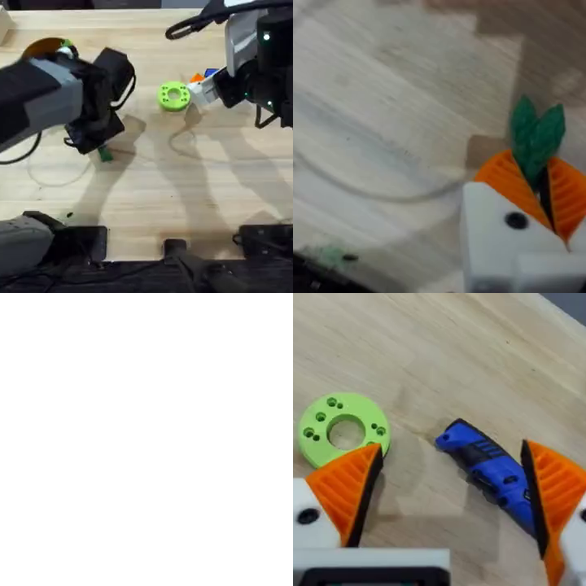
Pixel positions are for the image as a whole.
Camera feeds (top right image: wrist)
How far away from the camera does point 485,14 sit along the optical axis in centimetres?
17.6

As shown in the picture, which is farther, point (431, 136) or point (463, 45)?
point (431, 136)

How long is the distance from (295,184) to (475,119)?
155 millimetres

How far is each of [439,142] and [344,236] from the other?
12.7 cm

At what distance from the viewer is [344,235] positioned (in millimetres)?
262

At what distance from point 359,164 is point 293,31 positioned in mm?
100

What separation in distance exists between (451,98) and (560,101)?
71 mm

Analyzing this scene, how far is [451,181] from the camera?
0.742 feet

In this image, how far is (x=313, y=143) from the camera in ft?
0.743

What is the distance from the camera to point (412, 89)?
0.200 metres

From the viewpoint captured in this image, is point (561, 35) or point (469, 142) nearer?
point (561, 35)

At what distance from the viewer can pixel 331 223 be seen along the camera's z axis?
0.258 metres

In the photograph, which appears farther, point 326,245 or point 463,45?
point 326,245

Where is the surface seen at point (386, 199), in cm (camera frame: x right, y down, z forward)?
(-4.2, 4.2, 24.0)

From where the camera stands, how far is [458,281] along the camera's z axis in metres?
0.268

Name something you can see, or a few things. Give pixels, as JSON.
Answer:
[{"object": "dark green vegetable", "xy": [537, 134]}]

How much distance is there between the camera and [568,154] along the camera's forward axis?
206 millimetres

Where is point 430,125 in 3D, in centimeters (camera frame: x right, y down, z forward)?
(-0.6, -1.5, 20.9)
